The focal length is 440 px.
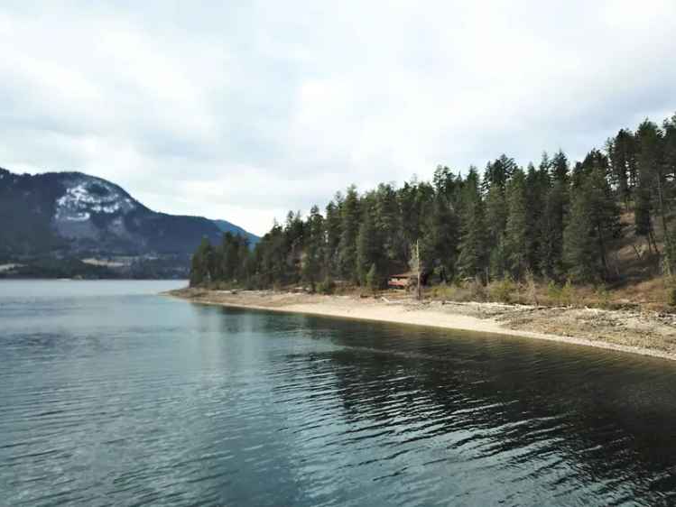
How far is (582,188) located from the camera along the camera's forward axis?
76.7 m

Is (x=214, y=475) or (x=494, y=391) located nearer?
(x=214, y=475)

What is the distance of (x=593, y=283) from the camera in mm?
70542

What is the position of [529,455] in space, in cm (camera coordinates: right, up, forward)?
(782, -826, 1813)

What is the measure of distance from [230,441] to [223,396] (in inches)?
326

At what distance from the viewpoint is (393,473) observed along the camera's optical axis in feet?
53.3

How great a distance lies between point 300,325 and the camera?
2709 inches

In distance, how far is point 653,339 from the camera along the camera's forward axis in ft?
138

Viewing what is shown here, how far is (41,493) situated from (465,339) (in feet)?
142

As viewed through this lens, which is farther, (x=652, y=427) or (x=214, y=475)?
(x=652, y=427)

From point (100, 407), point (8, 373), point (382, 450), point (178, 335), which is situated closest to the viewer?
point (382, 450)

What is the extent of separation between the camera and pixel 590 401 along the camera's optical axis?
84.1ft

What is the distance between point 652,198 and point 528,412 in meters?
70.6

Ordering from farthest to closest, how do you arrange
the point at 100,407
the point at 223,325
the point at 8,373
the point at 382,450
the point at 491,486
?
the point at 223,325, the point at 8,373, the point at 100,407, the point at 382,450, the point at 491,486

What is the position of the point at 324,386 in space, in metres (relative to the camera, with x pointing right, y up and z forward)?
(-0.91, -8.98, 29.84)

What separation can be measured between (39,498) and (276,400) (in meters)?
13.7

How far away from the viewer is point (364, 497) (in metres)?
14.4

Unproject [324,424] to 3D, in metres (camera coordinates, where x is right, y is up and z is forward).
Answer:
(-0.67, -8.45, 21.87)

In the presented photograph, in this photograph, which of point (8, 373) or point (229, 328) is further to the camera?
point (229, 328)

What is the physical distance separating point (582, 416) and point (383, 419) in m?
10.4

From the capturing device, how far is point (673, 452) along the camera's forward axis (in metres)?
18.2

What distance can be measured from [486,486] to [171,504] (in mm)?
10429

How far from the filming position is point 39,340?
50926 mm
